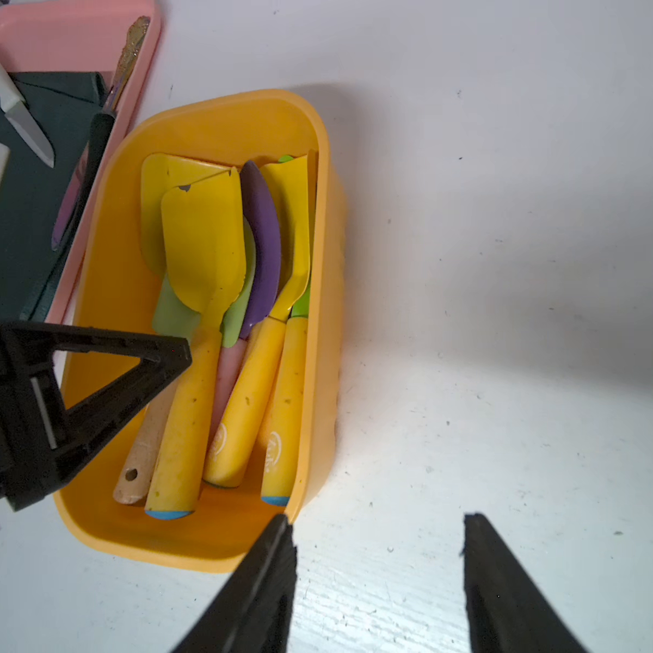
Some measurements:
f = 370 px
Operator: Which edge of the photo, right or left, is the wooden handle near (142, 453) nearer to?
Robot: left
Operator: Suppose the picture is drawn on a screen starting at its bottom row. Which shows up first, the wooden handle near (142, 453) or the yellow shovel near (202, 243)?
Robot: the wooden handle
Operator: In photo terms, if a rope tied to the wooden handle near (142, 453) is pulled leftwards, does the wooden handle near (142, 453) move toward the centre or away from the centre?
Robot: away from the centre
